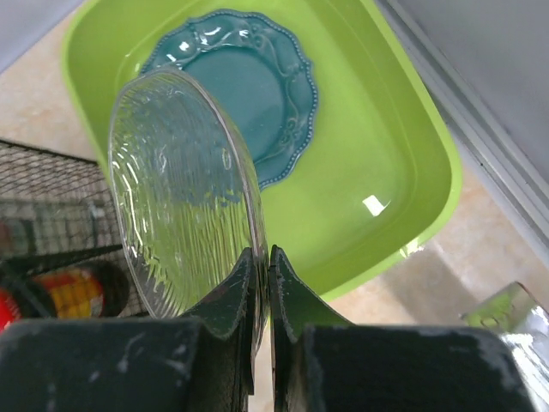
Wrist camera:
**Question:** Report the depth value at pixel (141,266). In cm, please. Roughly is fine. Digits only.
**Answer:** 21

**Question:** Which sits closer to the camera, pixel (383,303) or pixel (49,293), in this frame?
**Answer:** pixel (49,293)

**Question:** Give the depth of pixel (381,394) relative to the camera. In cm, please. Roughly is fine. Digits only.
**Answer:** 3

